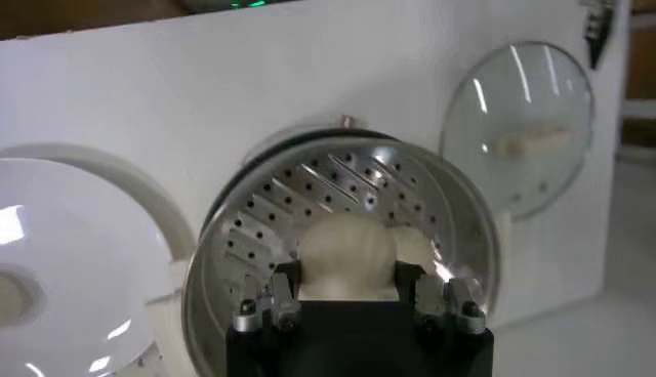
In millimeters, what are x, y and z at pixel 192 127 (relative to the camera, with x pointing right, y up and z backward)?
(-180, 84, -437)

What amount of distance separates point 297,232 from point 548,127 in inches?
18.72

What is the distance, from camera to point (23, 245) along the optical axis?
41.9 centimetres

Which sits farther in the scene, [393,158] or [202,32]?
[202,32]

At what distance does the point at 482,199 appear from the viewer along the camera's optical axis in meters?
0.314

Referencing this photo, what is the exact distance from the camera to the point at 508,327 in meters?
0.651

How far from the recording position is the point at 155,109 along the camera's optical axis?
421mm

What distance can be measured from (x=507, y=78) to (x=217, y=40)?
1.409ft

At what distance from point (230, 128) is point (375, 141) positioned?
227mm

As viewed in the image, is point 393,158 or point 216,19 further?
point 216,19

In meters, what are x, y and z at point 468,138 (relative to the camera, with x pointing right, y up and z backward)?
(0.216, 0.085, -0.534)

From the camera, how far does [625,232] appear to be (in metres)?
0.888

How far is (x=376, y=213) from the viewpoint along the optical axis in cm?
36.6

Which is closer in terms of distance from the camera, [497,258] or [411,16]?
[497,258]

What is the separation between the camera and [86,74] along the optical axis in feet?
1.294

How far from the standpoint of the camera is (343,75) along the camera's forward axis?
1.532 feet

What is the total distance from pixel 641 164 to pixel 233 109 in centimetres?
153.8

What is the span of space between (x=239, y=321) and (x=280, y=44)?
0.384 metres

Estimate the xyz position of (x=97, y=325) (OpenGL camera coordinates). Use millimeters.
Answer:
(-323, -183, -465)

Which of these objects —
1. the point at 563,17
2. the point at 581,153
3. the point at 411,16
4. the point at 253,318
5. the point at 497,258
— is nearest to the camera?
the point at 253,318

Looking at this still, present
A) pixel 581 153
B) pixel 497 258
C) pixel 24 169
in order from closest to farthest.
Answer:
pixel 497 258, pixel 24 169, pixel 581 153

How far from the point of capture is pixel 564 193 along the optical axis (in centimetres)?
60.4

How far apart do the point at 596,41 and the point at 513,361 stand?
1.809 feet
